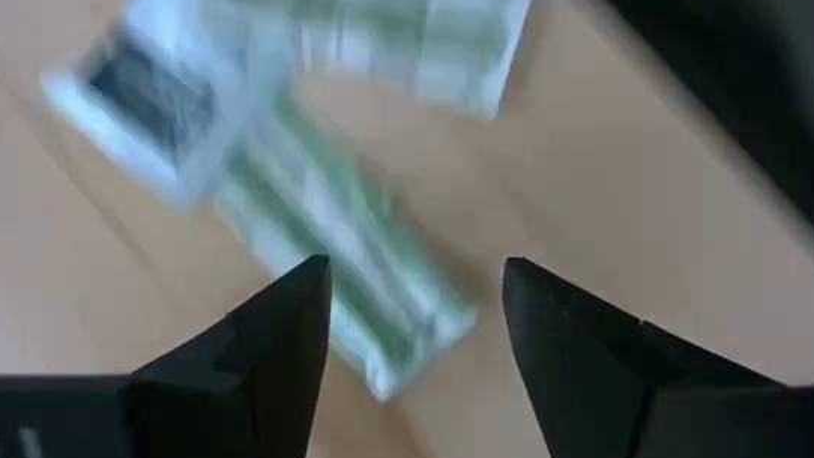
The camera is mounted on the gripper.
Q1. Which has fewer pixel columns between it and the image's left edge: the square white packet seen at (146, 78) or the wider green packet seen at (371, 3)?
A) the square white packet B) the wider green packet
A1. A)

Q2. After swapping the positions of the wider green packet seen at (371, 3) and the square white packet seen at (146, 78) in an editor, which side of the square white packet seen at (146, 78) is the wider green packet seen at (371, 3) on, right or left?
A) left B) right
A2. A)

